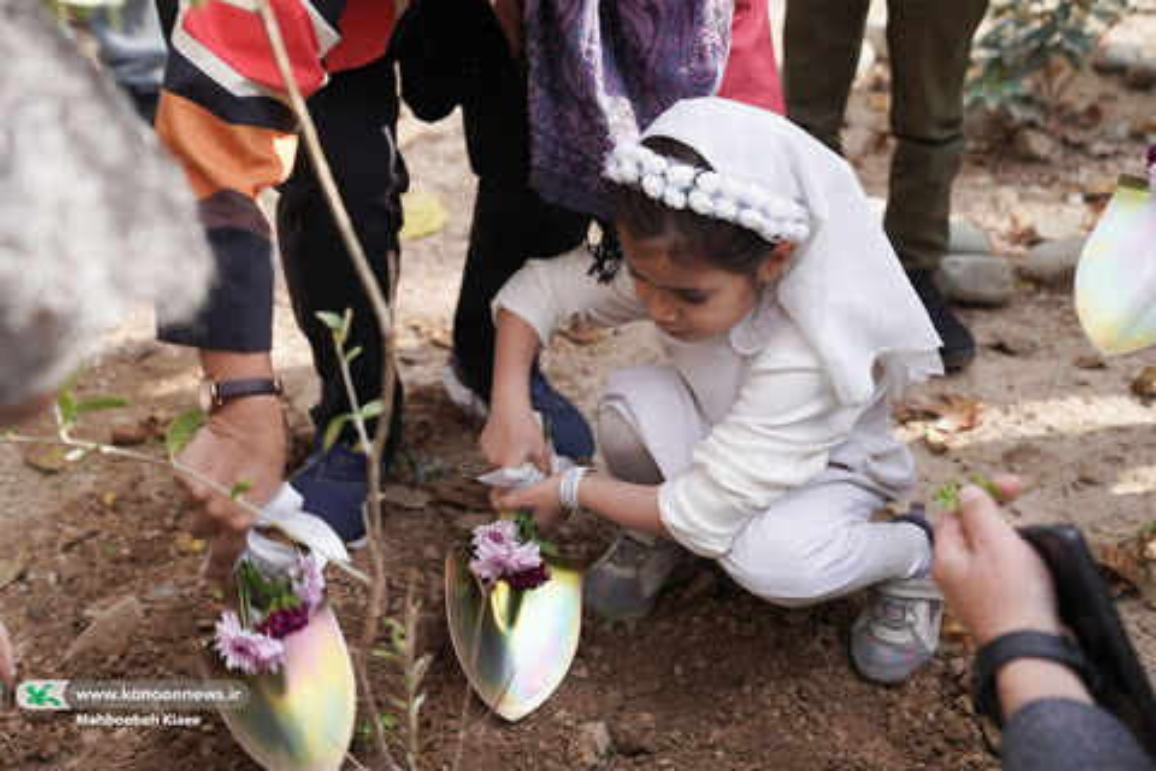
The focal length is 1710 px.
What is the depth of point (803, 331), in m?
1.739
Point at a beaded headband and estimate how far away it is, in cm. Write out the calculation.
Pixel: (706, 193)
Endpoints: (608, 160), (810, 230)
Apparent span = sqrt((810 - 608)**2 + (230 - 160)**2) = 214 px
True span ~ 20.7 cm
Depth = focal length * true span / apparent span = 1710 * 20.7 / 214 = 165.4 cm
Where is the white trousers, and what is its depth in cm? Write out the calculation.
Pixel: (783, 531)
Endpoints: (600, 401), (909, 577)
Apparent span = sqrt((909 - 600)**2 + (577 - 401)**2) = 356 px
True span ~ 37.7 cm
Depth = focal length * true span / apparent span = 1710 * 37.7 / 356 = 181.1 cm
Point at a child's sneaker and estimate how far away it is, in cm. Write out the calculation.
Pixel: (897, 630)
Endpoints: (868, 678), (928, 579)
Apparent span = sqrt((928 - 868)**2 + (678 - 579)**2) = 116 px
True span ~ 12.5 cm
Depth = focal length * true span / apparent span = 1710 * 12.5 / 116 = 184.3 cm
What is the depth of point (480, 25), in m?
1.942
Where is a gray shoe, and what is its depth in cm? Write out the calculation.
Pixel: (634, 577)
Endpoints: (586, 605), (682, 548)
Apparent span = sqrt((682 - 586)**2 + (605 - 548)**2) = 112 px
True span ~ 12.8 cm
Depth = focal length * true span / apparent span = 1710 * 12.8 / 112 = 195.4 cm
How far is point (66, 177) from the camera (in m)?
1.260
